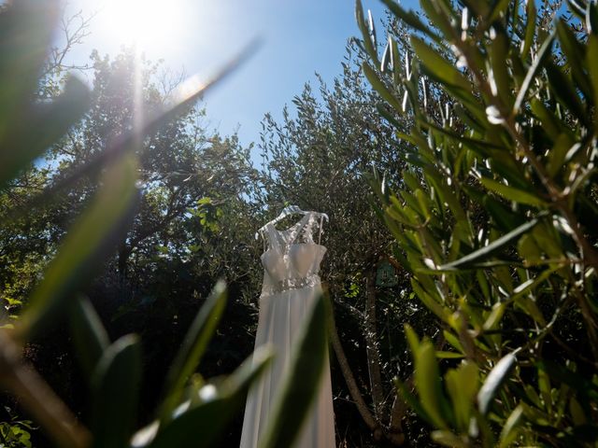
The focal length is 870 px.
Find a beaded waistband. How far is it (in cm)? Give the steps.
Location: (291, 285)
Edges: (262, 291), (319, 278)
Apparent size = sqrt((319 - 262)^2 + (291 - 278)^2) = 58 px
Real size: about 33.3 cm
Distance = focal length * real size / apparent size = 870 * 33.3 / 58 = 499.5 cm
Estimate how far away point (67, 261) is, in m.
1.902
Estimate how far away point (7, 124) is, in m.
1.899
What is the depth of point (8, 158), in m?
1.905
